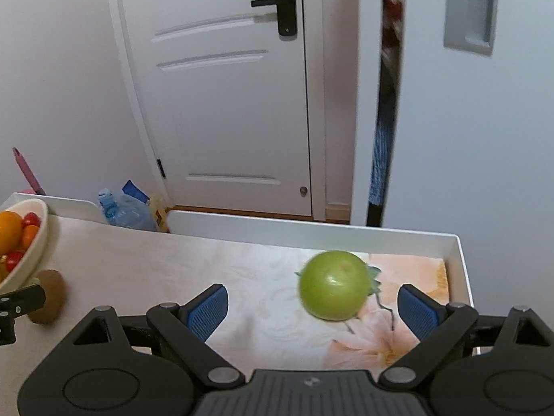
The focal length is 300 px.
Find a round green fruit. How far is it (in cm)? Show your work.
Position in the image: (334, 286)
Edge pixels: (298, 285), (371, 285)
Size in the image = 371 - 298 = 73 px
Real size ≈ 5.3 cm
Distance = focal length × real size / size in the image = 300 × 5.3 / 73 = 21.8 cm
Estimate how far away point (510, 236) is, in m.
0.32
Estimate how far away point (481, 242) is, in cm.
33.5
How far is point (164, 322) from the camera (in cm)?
7.7
